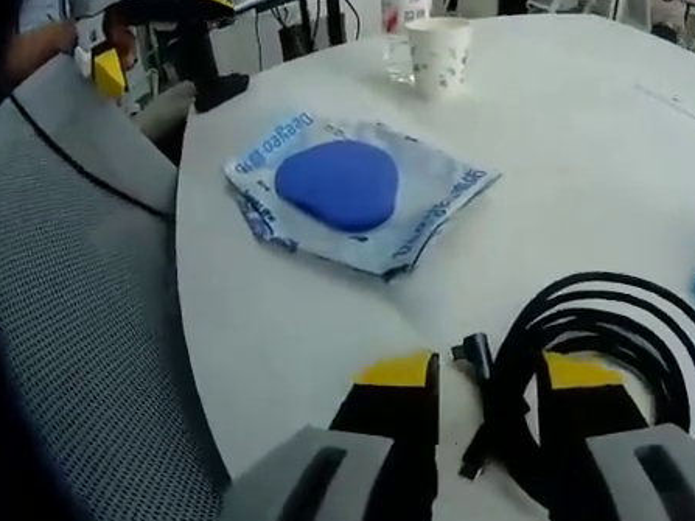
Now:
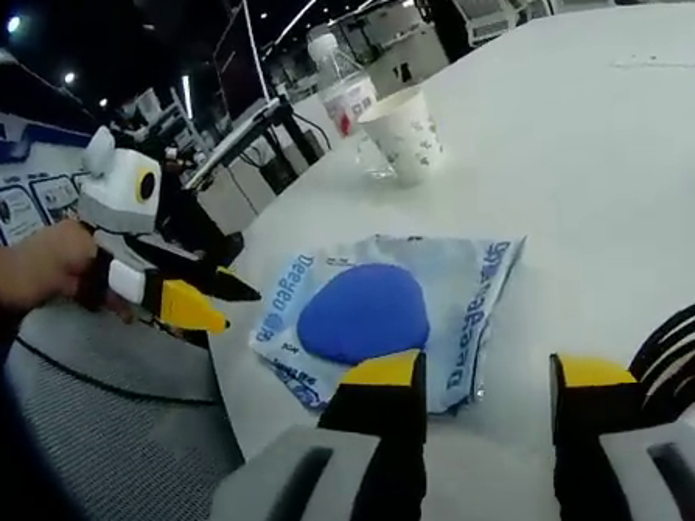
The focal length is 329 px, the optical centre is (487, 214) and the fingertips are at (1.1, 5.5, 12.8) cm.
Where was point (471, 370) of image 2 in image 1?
[419, 248]
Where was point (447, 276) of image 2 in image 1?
[425, 177]
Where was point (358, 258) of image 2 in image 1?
[354, 135]
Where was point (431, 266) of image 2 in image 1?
[415, 165]
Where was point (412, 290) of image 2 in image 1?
[392, 176]
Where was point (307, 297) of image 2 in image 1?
[295, 149]
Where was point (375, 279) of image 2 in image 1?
[363, 157]
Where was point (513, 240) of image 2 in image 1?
[490, 173]
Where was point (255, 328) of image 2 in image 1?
[237, 159]
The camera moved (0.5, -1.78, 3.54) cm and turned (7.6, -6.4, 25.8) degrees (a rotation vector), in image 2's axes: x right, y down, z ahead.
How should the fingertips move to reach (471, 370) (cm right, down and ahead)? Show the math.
Same point in image 1: (419, 248)
Lens distortion: too large to triangulate
Depth ≈ 12.5 cm
Right of the camera ≈ -0.7 cm
Down from the camera ≈ 6.4 cm
From the fingertips = (right, down, depth) − fingertips = (-0.7, 6.4, 12.5) − (1.1, 5.5, 12.8) = (-1.8, 0.9, -0.3) cm
If I closed now, would that point be between the fingertips? yes
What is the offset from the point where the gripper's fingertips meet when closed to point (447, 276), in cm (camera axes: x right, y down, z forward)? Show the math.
Same point in image 1: (425, 177)
Lens distortion: small
Without the rotation = (425, 177) rotated by (-7.6, 6.4, -25.8) degrees = (461, 242)
Parallax in y = 242 − 276 = -34 px
Pixels from centre = 242 − 214 = 28 px
Depth = (focal length × move down − pixels from centre × move ahead) ÷ parallax = (329 × (-1.78) − 28 × 3.54) ÷ (-34) = (-585.62 − 99.12) ÷ (-34) = -684.74 ÷ (-34) = 20.1 cm
Right of the camera = (x − centre x) × depth ÷ focal length = (447 − 487) × 20.1 ÷ 329 = -2.4 cm
Down from the camera = (y − centre y) × depth ÷ focal length = (276 − 214) × 20.1 ÷ 329 = 3.8 cm
From the fingertips = (right, down, depth) − fingertips = (-2.4, 3.8, 20.1) − (1.1, 5.5, 12.8) = (-3.5, -1.7, 7.3) cm
If I closed now, would that point be between the fingertips? no
